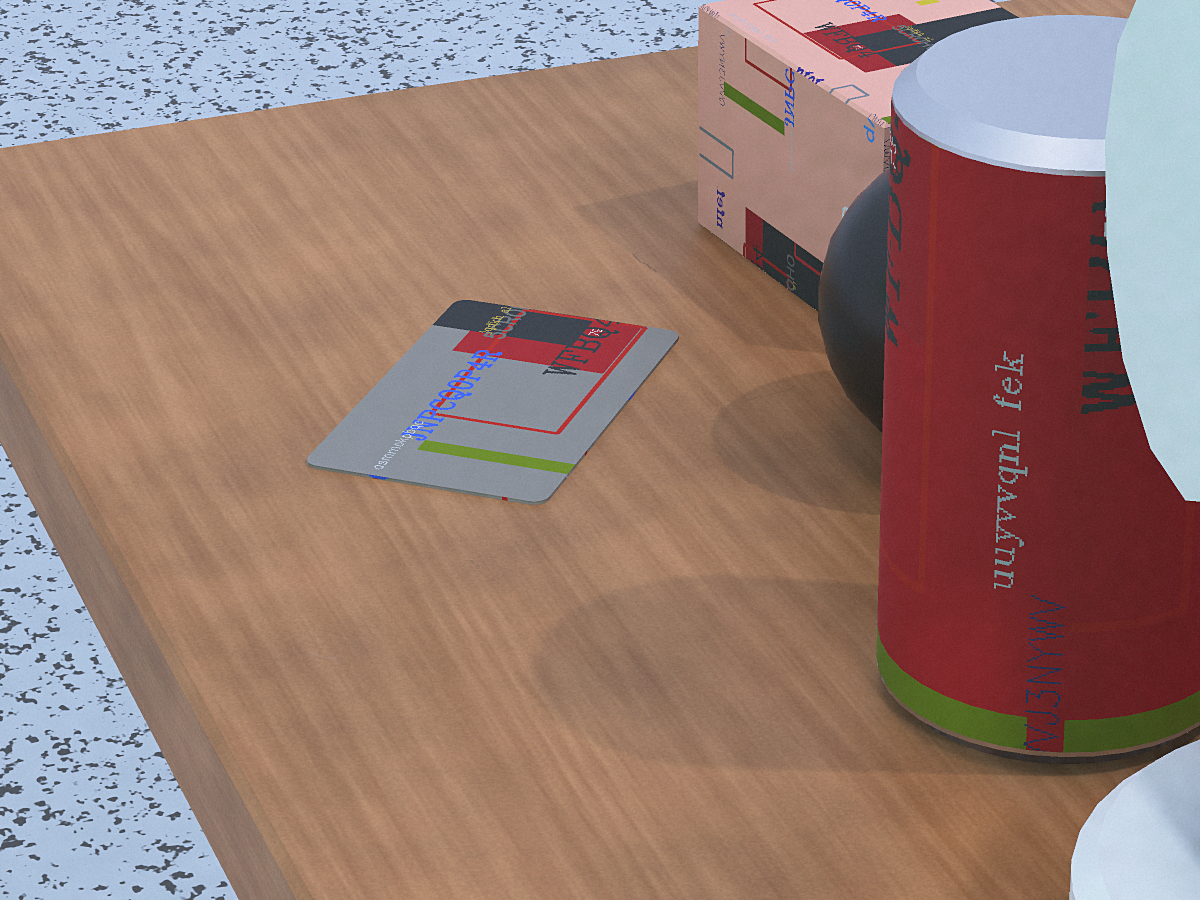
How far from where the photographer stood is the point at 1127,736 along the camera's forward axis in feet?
2.287

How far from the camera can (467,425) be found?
2.704 feet

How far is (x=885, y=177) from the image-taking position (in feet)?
2.595

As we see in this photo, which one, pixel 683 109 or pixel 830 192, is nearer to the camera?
pixel 830 192

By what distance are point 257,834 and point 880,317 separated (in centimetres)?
17.2

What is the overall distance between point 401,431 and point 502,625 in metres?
0.085

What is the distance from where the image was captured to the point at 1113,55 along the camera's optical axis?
68.1 centimetres

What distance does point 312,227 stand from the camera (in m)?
0.919

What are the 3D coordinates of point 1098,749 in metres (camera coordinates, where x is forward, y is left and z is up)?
(0.697, -0.089, -0.054)

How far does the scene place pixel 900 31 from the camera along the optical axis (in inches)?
34.48

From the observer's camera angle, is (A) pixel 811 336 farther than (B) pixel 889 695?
Yes

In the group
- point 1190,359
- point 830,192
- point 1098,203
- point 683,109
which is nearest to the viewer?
point 1190,359

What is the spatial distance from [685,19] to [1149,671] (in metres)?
2.800

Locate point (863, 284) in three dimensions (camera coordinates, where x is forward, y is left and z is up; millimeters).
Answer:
(778, -53, 33)

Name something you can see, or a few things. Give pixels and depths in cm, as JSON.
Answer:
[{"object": "can", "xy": [1022, 419], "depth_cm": 66.9}]

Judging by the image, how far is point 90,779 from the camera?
7.671 feet

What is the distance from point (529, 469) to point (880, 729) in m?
0.122

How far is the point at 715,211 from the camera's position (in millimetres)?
908
